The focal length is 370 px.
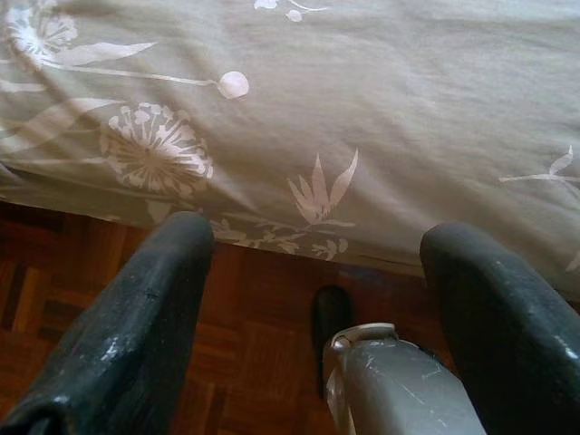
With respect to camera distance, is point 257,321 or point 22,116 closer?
point 22,116

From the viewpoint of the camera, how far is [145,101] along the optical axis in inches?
10.26

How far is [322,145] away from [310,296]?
47.0 centimetres

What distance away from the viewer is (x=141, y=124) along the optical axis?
0.860 ft

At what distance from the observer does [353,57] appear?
24.6 cm

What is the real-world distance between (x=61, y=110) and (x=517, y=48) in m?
0.32

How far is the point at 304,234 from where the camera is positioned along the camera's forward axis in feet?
0.94

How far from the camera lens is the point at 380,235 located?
10.64 inches

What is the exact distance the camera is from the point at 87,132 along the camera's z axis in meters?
0.27

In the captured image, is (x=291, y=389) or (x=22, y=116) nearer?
(x=22, y=116)

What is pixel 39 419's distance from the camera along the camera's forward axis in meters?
0.05

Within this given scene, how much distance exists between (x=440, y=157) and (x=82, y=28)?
0.896ft

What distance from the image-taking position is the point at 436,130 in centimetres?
23.8

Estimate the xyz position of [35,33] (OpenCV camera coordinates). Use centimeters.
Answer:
(-19.0, -13.7, 27.1)

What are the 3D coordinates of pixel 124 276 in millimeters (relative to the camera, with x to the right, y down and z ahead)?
(-30, 11, 66)

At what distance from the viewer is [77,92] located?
0.27 meters

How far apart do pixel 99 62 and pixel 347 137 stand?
0.19 metres

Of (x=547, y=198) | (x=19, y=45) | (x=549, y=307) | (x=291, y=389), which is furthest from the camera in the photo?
(x=291, y=389)

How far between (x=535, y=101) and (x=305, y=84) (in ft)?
0.49

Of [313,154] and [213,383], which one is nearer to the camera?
[313,154]

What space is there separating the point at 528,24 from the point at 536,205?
119mm

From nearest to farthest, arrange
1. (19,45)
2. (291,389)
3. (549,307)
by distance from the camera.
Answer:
(549,307), (19,45), (291,389)

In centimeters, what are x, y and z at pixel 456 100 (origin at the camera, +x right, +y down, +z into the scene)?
(10.9, -7.7, 23.8)
